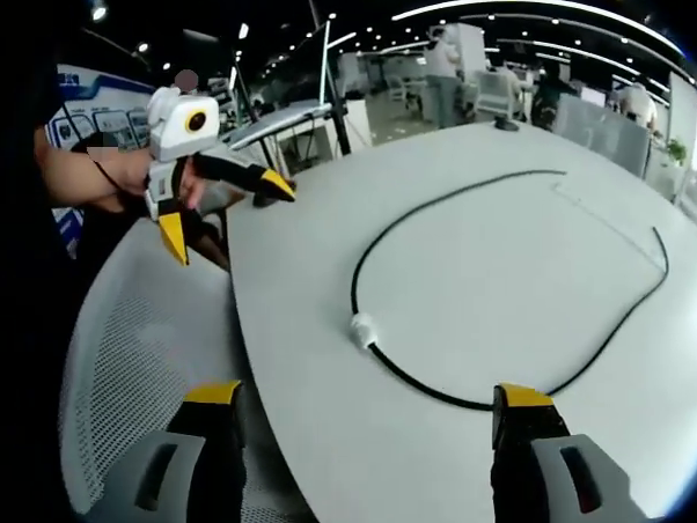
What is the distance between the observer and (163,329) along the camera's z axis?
0.678 ft

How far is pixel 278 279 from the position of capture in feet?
1.03

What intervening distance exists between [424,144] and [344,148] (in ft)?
0.91

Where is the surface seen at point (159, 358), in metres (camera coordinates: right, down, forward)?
(-0.195, 0.096, 0.180)

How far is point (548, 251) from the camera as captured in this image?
24.6 cm

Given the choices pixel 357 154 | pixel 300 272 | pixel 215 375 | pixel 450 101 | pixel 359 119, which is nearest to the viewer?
pixel 215 375

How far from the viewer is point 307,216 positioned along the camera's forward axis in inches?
16.39

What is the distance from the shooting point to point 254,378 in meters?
0.23

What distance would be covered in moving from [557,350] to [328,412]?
22.1 cm

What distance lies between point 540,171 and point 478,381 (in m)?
0.51

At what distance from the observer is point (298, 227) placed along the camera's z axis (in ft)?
1.31

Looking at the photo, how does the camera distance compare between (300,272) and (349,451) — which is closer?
(349,451)

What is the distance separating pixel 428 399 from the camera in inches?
6.60

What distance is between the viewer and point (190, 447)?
0.13m

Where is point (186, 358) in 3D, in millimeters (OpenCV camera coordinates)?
(-177, 102, 209)

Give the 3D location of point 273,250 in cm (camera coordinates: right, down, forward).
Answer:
(-11.4, -1.7, 36.5)

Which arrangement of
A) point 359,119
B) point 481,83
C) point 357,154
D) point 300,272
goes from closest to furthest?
point 300,272
point 357,154
point 359,119
point 481,83

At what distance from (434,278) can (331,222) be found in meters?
0.19

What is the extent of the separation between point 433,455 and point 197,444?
202 millimetres

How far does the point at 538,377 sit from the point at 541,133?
3.204 ft

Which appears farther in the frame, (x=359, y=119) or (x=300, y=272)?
(x=359, y=119)

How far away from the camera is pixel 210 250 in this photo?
768 mm
